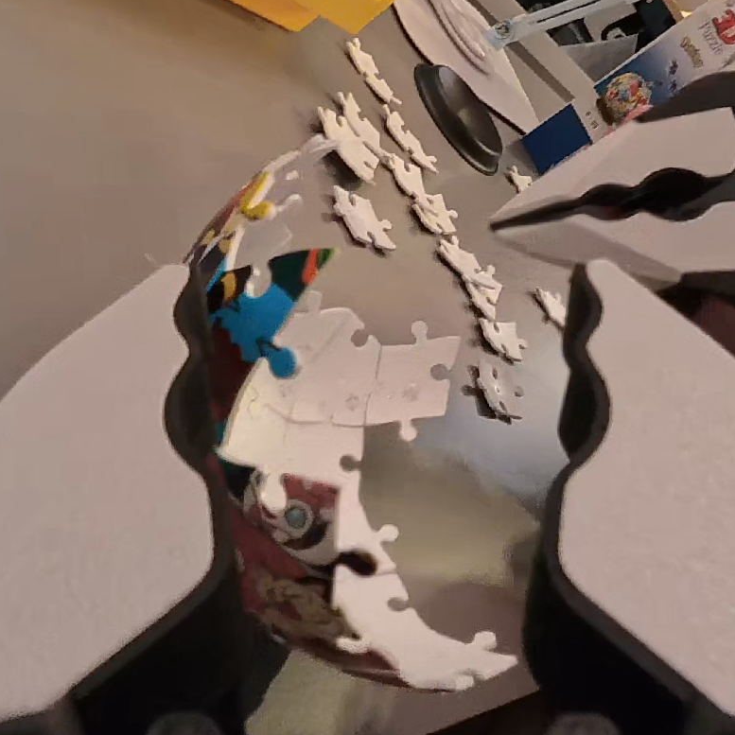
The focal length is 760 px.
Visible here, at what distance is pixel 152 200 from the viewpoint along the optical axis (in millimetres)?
245

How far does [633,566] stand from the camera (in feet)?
0.240

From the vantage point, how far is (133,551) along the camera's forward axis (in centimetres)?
7.6

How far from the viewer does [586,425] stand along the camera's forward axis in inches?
3.79

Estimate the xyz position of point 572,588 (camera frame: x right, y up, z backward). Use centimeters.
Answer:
(1.9, -2.0, -7.1)

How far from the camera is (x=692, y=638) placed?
0.219ft

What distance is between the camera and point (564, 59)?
1.038m

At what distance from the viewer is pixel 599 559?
0.074 meters

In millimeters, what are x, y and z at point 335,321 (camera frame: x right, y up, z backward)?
(-6, 11, -163)

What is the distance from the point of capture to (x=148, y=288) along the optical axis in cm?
11.7

